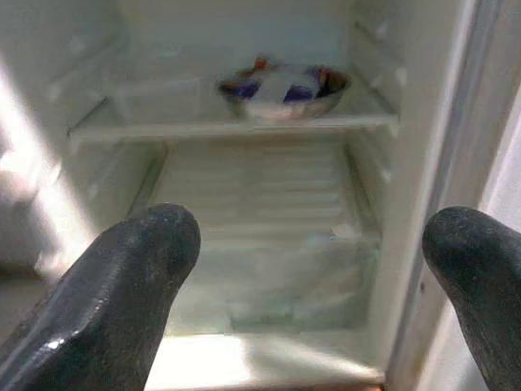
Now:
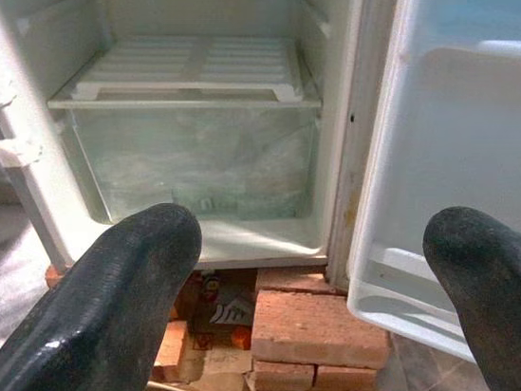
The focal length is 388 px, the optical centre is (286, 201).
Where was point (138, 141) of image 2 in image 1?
[196, 273]
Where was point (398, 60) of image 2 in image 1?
hidden
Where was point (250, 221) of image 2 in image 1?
[303, 333]
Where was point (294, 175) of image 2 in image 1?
[349, 292]
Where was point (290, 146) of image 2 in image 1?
[346, 271]
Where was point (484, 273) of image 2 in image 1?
on the gripper
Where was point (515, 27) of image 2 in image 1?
out of view
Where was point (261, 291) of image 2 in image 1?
out of view
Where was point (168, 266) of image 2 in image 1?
on the gripper
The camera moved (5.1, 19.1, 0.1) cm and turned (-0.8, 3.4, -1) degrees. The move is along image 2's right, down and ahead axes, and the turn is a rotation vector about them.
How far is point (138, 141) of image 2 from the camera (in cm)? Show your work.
Match in image 1: (196, 273)
Lens distortion: small
With the camera's turn undone = (196, 273) rotated by (0.8, -3.4, 1) degrees = (170, 267)
Parallax in y = 267 - 141 = 126 px
Pixels from centre = 267 - 201 = 66 px
Depth = (focal length * move down - pixels from centre * move ahead) / parallax = (388 * 19.1 - 66 * 0.1) / 126 = (7410.8 - 6.6) / 126 = 7404.2 / 126 = 58.8 cm
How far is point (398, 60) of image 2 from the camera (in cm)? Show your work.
Match in image 1: hidden, so can't triangulate
Depth by eye ~ 31.2 cm
